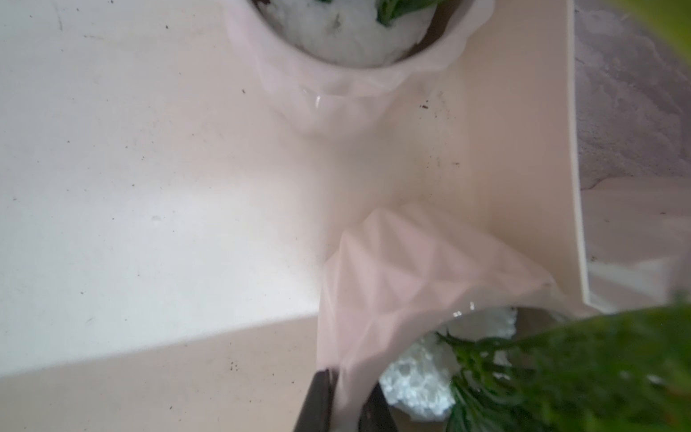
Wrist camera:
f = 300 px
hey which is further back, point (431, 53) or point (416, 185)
Point (416, 185).

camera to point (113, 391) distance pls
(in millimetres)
177 millimetres.

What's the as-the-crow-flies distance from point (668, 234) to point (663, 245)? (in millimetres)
5 millimetres.

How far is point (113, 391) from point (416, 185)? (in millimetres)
209 millimetres.

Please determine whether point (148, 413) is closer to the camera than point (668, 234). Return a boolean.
False

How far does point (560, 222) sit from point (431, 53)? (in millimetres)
73 millimetres.

